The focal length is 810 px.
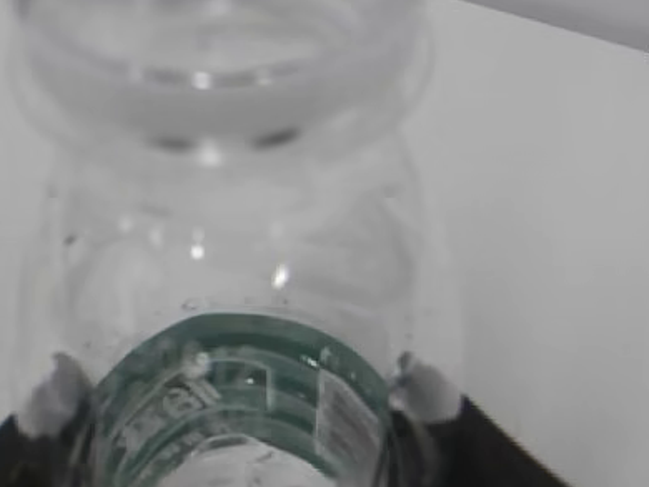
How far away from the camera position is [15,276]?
0.286 meters

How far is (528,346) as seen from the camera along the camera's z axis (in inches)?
11.52

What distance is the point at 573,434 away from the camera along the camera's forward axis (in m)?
0.277

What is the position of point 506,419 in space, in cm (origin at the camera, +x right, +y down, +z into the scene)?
(6.0, 5.8, 27.7)

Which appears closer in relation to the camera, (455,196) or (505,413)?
(505,413)

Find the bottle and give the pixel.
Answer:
(235,429)

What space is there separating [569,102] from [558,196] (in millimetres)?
51

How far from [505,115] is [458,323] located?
10.1cm

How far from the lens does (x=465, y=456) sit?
93 millimetres

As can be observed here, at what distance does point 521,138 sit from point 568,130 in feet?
0.066

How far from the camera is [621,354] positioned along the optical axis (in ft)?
0.965

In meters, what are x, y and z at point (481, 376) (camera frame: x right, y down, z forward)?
(0.053, 0.045, 0.285)

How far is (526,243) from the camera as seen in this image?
1.035 feet

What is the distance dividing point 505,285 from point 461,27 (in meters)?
0.132

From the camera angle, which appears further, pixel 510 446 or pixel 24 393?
pixel 24 393

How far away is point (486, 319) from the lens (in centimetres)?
29.6

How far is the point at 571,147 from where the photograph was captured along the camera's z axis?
34.3 centimetres

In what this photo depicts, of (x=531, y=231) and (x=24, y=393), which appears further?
(x=531, y=231)
